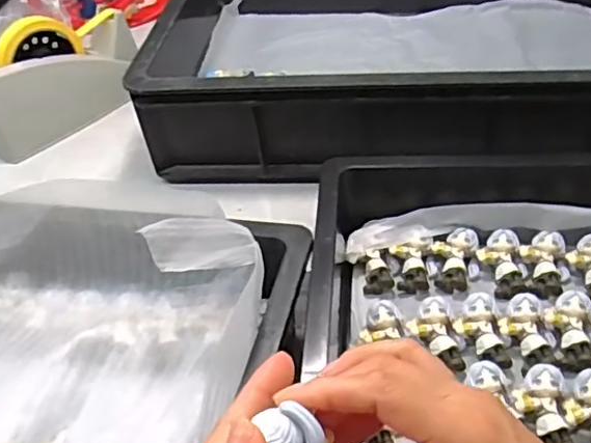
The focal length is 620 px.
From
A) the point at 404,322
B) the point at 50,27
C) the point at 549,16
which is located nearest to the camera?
the point at 404,322

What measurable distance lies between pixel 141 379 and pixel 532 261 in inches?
12.59

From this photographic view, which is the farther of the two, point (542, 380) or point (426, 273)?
point (426, 273)

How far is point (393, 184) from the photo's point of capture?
571 millimetres

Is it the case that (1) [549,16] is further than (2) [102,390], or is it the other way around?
(1) [549,16]

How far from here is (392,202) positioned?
1.872ft

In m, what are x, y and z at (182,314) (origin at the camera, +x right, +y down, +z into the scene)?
(-0.083, 0.070, 0.478)

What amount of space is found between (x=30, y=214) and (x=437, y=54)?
1.714ft

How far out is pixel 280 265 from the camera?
1.440ft

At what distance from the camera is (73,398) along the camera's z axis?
1.386 ft

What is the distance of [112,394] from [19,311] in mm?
145

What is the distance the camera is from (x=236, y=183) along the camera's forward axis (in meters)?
0.65

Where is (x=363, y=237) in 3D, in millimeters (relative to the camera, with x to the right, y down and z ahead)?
(59, 13, 532)

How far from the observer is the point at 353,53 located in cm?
78.9

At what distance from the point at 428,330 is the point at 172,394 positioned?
18.8 centimetres

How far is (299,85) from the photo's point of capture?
0.55m

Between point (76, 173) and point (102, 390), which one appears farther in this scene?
point (76, 173)

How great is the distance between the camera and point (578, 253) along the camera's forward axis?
0.50m

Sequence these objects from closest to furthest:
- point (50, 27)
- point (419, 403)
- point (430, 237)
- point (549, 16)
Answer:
point (419, 403), point (430, 237), point (50, 27), point (549, 16)

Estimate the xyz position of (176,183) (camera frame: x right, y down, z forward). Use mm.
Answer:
(-121, -40, 656)

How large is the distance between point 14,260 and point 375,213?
0.30 m

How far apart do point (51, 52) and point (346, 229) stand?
0.41 m

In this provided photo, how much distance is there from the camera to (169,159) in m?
0.64
